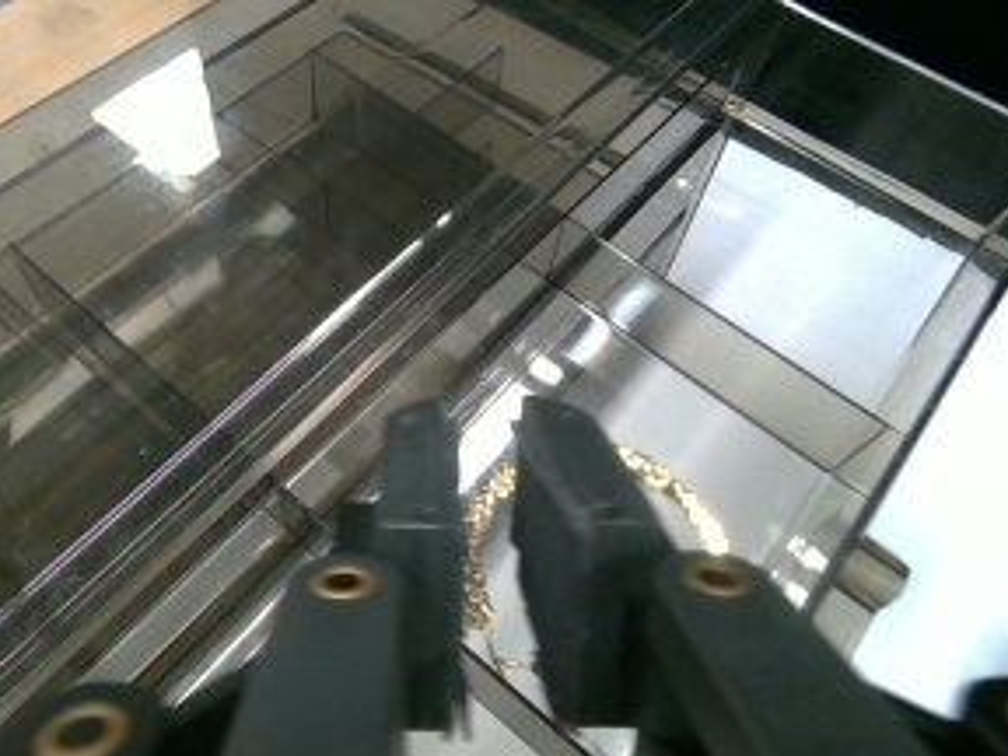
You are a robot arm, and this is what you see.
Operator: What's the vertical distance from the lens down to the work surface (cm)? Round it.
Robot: It's 19 centimeters up.
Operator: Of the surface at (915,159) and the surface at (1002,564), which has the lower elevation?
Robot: It's the surface at (1002,564).
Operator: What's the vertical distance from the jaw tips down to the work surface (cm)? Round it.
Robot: The tips are 9 centimeters up.
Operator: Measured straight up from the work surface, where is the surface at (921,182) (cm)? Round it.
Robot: Its height is 8 centimeters.
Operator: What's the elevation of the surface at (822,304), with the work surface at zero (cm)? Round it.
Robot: It's 0 centimeters up.
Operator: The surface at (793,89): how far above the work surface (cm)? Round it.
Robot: Its height is 8 centimeters.
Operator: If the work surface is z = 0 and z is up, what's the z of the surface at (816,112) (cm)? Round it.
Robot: It's 8 centimeters up.
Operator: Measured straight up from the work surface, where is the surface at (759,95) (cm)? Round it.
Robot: Its height is 8 centimeters.
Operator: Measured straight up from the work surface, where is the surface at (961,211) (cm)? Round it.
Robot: Its height is 8 centimeters.
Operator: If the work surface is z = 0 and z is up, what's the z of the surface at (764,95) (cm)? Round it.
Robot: Its height is 8 centimeters.
